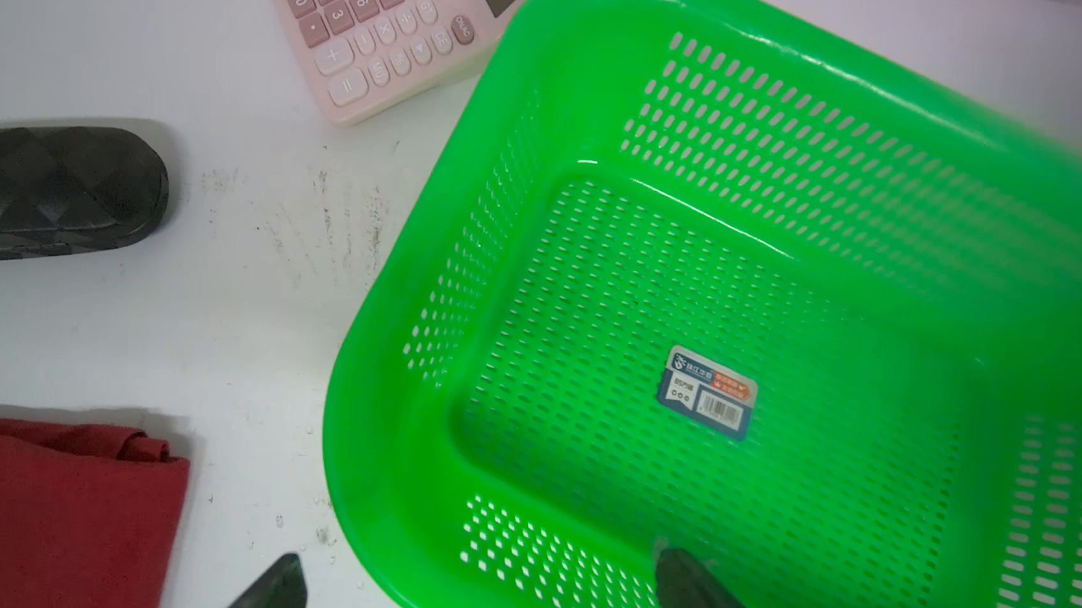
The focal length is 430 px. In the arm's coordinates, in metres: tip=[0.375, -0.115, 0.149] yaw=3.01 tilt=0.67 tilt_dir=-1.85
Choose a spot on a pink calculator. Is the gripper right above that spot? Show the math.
Pink calculator: at (387, 32)
Where the gripper would land: (460, 487)
Offset right in the picture ≈ -0.045 m
Offset up in the picture ≈ 0.244 m
Picture right, in the arm's axes = (cos(yaw), sin(yaw)) = (cos(3.01), sin(3.01)) = (-0.991, 0.131)
Picture up, in the arm's axes = (-sin(yaw), cos(yaw)) = (-0.131, -0.991)
Move = offset right × picture right + offset up × picture up = -0.045 × (-0.991, 0.131) + 0.244 × (-0.131, -0.991) = (0.013, -0.248) m
New position = tip + move = (0.375, -0.115) + (0.013, -0.248) = (0.388, -0.363) m
Length of the move = √(0.013² + (-0.248)²) = 0.248 m
Lined up (within 0.02 m)? 0.248 ≥ 0.02, so no
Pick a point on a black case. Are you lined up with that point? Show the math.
Black case: at (16, 192)
Where the gripper would land: (460, 487)
Offset right in the picture ≈ -0.218 m
Offset up in the picture ≈ 0.133 m
Picture right, in the arm's axes = (cos(yaw), sin(yaw)) = (cos(3.01), sin(3.01)) = (-0.991, 0.131)
Picture up, in the arm's axes = (-sin(yaw), cos(yaw)) = (-0.131, -0.991)
Move = offset right × picture right + offset up × picture up = -0.218 × (-0.991, 0.131) + 0.133 × (-0.131, -0.991) = (0.199, -0.160) m
New position = tip + move = (0.375, -0.115) + (0.199, -0.160) = (0.574, -0.275) m
Length of the move = √(0.199² + (-0.160)²) = 0.255 m
Lined up (within 0.02 m)? 0.255 ≥ 0.02, so no
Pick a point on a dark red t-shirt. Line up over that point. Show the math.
Dark red t-shirt: at (16, 547)
Where the gripper would land: (460, 487)
Offset right in the picture ≈ -0.205 m
Offset up in the picture ≈ -0.023 m
Picture right, in the arm's axes = (cos(yaw), sin(yaw)) = (cos(3.01), sin(3.01)) = (-0.991, 0.131)
Picture up, in the arm's axes = (-sin(yaw), cos(yaw)) = (-0.131, -0.991)
Move = offset right × picture right + offset up × picture up = -0.205 × (-0.991, 0.131) + (-0.023) × (-0.131, -0.991) = (0.206, -0.004) m
New position = tip + move = (0.375, -0.115) + (0.206, -0.004) = (0.581, -0.119) m
Length of the move = √(0.206² + (-0.004)²) = 0.206 m
Already lined up (within 0.02 m)? 0.206 ≥ 0.02, so no
